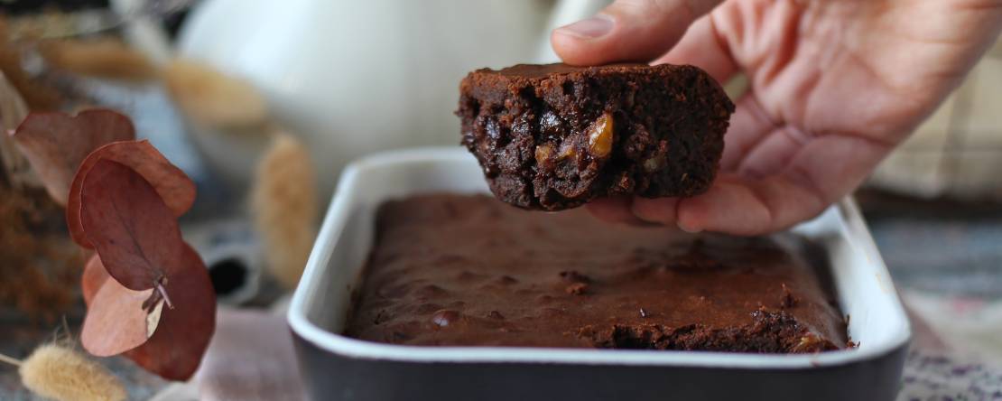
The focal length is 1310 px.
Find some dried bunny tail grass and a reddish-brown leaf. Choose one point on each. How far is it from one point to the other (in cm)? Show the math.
Dried bunny tail grass: pixel (284, 208), depth ≈ 44.6 cm
Reddish-brown leaf: pixel (181, 321), depth ≈ 33.9 cm
Gap in the image plane ≈ 3.0 cm
Depth gap = 44.6 - 33.9 = 10.7 cm
Total distance = sqrt(gap in the image plane^2 + depth gap^2) = sqrt(3.0^2 + 10.7^2) = 11.1 cm
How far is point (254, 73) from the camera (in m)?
0.481
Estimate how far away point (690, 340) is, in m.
0.313
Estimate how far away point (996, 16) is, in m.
0.370
